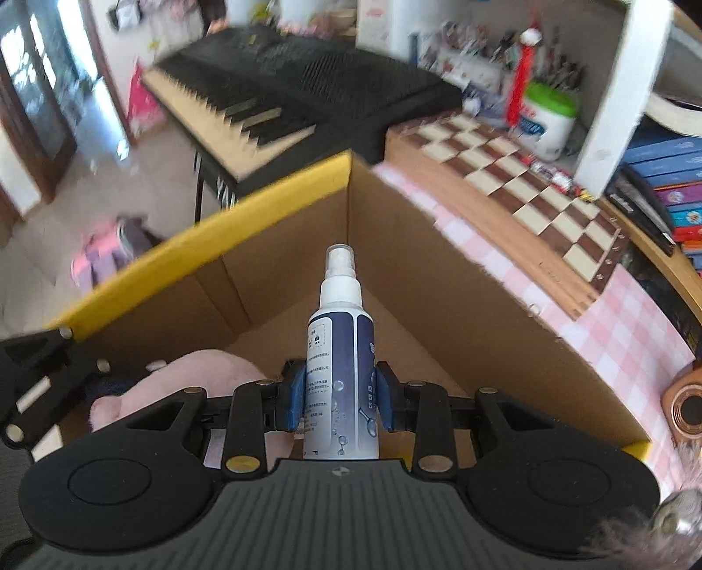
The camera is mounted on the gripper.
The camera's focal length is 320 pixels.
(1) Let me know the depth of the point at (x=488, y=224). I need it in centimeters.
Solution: ~28.8 centimeters.
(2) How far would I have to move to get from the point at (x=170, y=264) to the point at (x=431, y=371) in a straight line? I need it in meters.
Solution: ~0.190 meters.
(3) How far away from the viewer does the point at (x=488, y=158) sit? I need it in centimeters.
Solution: ~31.3 centimeters.
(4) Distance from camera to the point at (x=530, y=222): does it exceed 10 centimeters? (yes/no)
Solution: Yes.
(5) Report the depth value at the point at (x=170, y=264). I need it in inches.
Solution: ~6.2 inches.
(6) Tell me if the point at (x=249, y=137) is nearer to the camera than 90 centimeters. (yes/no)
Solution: Yes.
